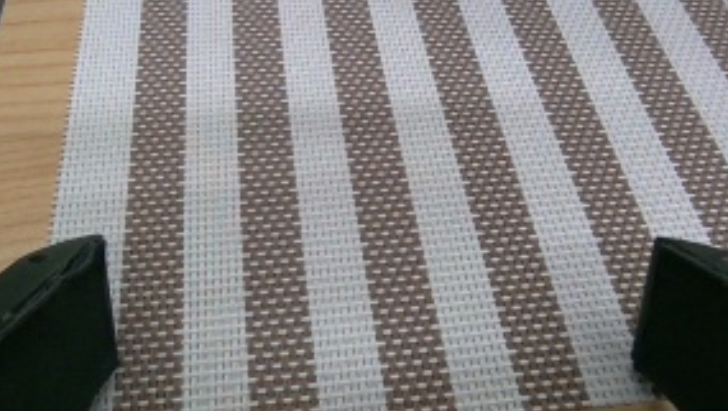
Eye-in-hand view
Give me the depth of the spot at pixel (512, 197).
It's roughly 11.6 cm from the lens.

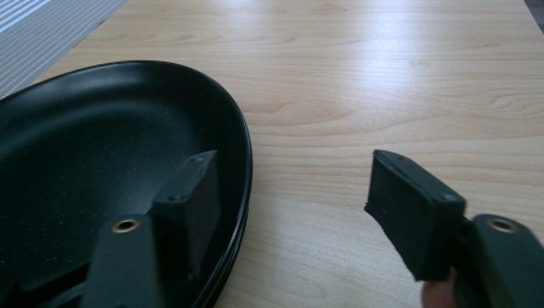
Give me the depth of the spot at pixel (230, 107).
It's roughly 16.8 cm from the lens.

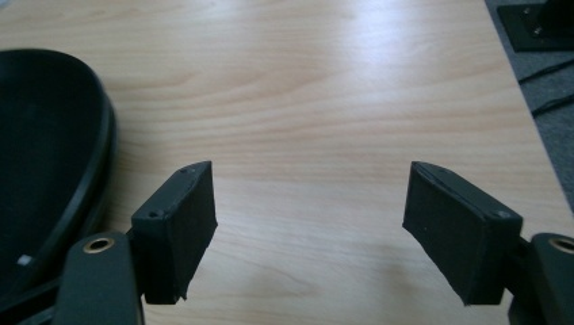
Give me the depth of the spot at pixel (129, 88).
It's roughly 21.3 cm from the lens.

